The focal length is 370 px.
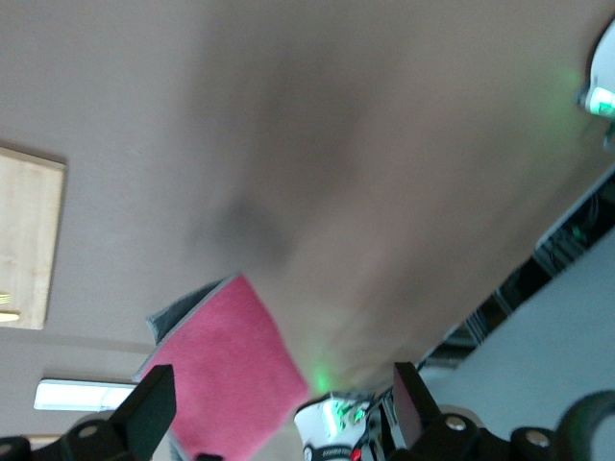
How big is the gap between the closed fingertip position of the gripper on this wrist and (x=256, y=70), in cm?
36.3

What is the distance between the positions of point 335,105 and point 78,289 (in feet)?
1.608

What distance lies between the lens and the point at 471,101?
0.508 metres

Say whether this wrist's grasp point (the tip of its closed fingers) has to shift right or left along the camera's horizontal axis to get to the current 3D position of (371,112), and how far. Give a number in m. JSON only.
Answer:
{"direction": "right", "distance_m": 0.092}

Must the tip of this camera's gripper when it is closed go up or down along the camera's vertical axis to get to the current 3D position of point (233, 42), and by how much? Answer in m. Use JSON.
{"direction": "up", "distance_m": 0.267}

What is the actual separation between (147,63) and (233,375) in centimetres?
34.5

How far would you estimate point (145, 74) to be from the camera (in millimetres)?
405

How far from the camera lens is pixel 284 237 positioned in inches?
23.76

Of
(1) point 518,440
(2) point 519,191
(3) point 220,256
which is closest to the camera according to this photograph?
(1) point 518,440

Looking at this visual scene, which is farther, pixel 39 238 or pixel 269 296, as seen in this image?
pixel 269 296

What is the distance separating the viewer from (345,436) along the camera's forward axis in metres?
1.069

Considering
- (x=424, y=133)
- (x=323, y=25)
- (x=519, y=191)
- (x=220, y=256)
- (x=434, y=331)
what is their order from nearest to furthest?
(x=323, y=25) → (x=424, y=133) → (x=220, y=256) → (x=519, y=191) → (x=434, y=331)

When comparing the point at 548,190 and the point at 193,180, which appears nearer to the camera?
the point at 193,180

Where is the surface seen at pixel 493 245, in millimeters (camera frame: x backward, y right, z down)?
(-734, 364, 27)

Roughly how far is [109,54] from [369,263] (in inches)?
19.95

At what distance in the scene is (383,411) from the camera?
3.711ft

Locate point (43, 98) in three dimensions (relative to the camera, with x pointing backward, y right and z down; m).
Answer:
(-0.399, -0.289, -0.145)

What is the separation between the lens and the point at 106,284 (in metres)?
0.594

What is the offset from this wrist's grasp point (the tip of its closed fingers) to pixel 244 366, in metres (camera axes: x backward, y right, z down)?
(-0.226, -0.058, 0.081)

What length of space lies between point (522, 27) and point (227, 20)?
1.171 ft

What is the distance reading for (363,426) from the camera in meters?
1.101

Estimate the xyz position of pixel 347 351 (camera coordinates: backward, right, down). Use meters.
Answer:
(-0.893, 0.090, 0.286)

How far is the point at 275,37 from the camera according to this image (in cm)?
40.8

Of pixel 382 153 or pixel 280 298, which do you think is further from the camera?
pixel 280 298

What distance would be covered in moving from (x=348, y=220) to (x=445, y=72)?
0.254 metres

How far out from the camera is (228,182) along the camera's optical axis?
1.686 ft

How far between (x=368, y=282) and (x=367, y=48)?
435 mm
